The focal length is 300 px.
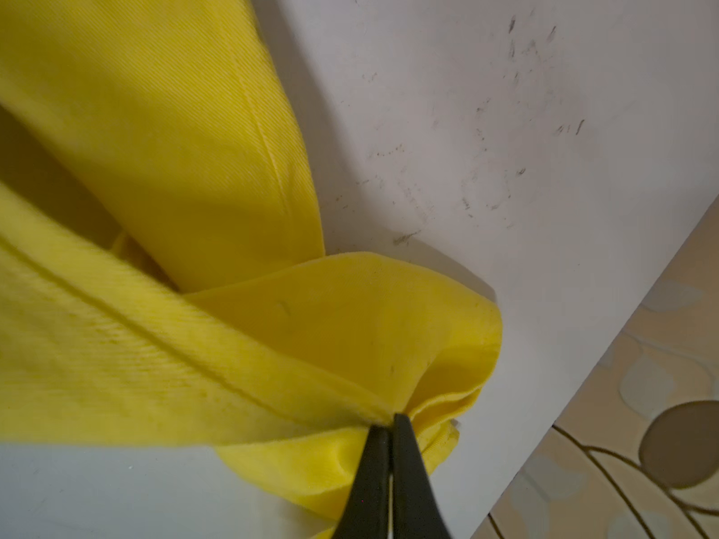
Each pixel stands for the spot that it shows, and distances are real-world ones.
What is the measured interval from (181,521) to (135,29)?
25.3 cm

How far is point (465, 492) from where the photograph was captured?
11.83 inches

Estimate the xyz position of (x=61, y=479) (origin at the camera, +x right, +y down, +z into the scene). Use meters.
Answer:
(-0.156, 0.103, 0.180)

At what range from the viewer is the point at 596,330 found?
1.000ft

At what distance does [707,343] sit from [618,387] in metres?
0.104

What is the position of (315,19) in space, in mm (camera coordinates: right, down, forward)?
(-22, -120, 155)

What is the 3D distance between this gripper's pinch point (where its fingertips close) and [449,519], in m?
0.292

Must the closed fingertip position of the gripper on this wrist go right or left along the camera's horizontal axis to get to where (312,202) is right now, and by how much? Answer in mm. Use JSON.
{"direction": "left", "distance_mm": 33}

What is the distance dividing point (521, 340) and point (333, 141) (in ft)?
0.761

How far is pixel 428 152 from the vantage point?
0.195 m

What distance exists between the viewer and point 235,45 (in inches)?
5.30

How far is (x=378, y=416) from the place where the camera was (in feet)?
0.320

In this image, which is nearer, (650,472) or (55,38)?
(55,38)

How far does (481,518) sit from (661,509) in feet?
0.574

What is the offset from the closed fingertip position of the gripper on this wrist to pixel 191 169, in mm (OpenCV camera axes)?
(-81, -89, 44)

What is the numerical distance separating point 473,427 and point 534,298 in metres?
0.128

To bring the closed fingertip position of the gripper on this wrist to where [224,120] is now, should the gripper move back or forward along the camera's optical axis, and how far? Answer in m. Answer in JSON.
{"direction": "forward", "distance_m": 0.045}

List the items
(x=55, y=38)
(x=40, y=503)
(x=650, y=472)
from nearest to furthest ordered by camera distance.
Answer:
(x=55, y=38) → (x=40, y=503) → (x=650, y=472)

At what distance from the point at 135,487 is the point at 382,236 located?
0.663 ft

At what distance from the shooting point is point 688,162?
0.937 feet

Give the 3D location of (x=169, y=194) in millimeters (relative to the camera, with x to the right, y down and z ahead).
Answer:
(-80, -30, 138)

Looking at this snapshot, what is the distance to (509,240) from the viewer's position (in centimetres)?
23.5

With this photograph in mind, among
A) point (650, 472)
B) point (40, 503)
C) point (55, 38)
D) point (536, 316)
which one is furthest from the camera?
point (650, 472)

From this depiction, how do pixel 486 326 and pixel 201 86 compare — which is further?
pixel 486 326

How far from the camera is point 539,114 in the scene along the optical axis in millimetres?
214

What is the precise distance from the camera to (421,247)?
0.211 metres
